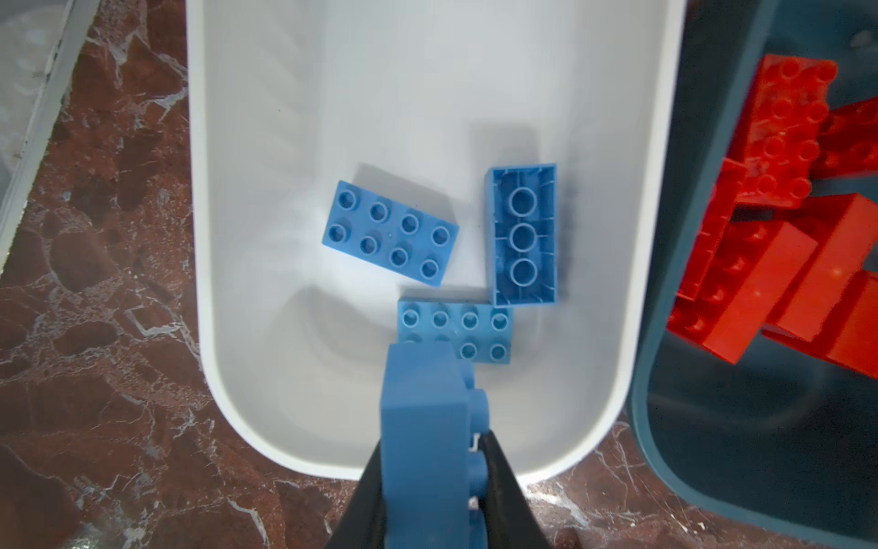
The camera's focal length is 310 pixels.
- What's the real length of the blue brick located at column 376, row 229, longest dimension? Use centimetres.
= 6.3
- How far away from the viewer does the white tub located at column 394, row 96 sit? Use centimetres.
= 16.3
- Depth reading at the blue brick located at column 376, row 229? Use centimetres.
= 15.3
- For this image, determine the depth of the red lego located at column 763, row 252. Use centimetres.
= 14.0
